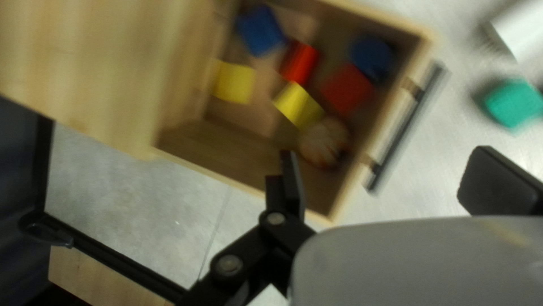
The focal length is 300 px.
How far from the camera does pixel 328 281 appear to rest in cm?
6.9

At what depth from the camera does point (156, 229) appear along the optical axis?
0.480 metres

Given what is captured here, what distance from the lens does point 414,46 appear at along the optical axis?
0.708 ft

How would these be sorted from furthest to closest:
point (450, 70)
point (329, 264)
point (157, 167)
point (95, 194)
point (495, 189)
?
1. point (95, 194)
2. point (157, 167)
3. point (450, 70)
4. point (495, 189)
5. point (329, 264)

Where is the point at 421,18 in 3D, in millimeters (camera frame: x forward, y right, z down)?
(322, 161, -145)

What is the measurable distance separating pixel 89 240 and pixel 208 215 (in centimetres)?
23.2

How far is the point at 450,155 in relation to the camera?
1.127 feet

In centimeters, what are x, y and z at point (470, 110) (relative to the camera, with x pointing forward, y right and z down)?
(32.8, 21.7, -4.8)

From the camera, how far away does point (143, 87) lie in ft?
0.811

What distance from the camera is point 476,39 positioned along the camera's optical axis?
0.313 m

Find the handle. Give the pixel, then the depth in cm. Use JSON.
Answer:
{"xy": [404, 129], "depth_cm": 27.9}

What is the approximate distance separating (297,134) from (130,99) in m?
0.187

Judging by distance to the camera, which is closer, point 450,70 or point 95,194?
point 450,70

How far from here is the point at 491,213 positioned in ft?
0.435

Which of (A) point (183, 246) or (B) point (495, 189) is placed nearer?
(B) point (495, 189)

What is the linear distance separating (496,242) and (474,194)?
81mm

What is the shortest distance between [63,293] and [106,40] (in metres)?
0.780

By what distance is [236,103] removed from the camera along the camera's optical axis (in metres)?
0.365
